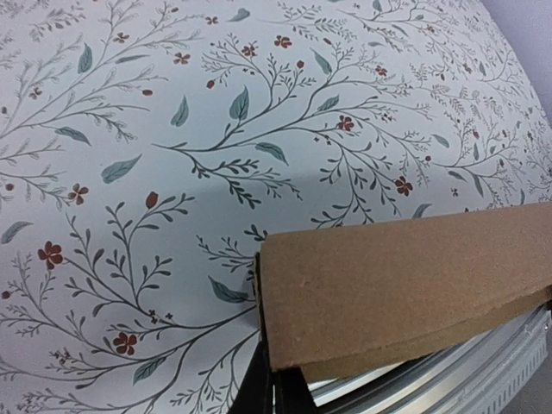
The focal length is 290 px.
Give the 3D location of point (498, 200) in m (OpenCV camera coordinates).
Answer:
(0.262, -0.003, 0.274)

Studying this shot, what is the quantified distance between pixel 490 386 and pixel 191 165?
1.212 feet

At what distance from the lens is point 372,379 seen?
0.676 ft

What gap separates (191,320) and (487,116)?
1.339 feet

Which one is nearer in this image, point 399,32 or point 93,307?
point 93,307

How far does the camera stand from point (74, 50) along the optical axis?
191mm

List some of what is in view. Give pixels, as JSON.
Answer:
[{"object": "paper box", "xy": [405, 280]}]

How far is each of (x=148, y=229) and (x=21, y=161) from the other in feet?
0.390

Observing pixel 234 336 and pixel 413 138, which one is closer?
pixel 234 336

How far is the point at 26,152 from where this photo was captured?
0.540ft

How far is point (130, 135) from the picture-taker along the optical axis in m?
0.189

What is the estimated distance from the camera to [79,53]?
19.2cm

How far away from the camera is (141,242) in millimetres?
176

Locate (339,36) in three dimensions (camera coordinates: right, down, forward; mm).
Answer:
(68, -170, 263)

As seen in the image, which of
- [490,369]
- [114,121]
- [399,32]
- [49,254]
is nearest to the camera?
[49,254]

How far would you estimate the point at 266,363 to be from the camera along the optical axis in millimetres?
71

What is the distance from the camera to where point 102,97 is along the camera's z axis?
0.621ft

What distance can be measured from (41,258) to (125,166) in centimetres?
8.8
